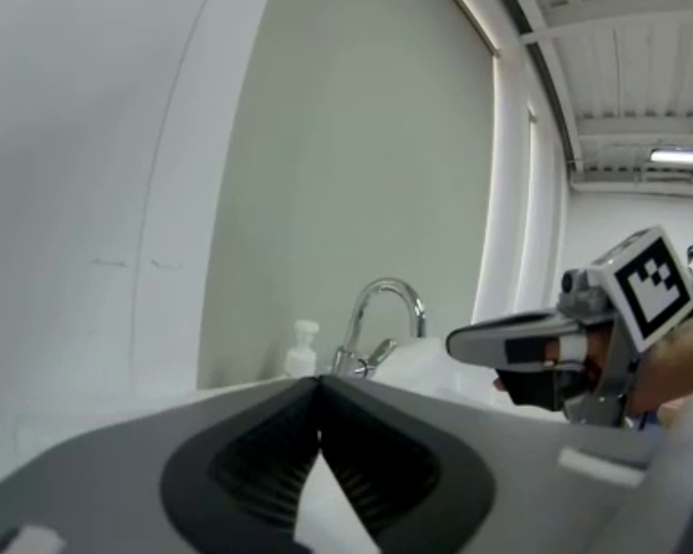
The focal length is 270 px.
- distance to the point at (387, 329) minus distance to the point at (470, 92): -26 centimetres
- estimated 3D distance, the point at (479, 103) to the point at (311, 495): 177 centimetres
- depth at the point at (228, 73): 31 centimetres
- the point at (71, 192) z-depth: 21 centimetres
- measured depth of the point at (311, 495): 31 centimetres
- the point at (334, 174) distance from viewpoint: 67 centimetres
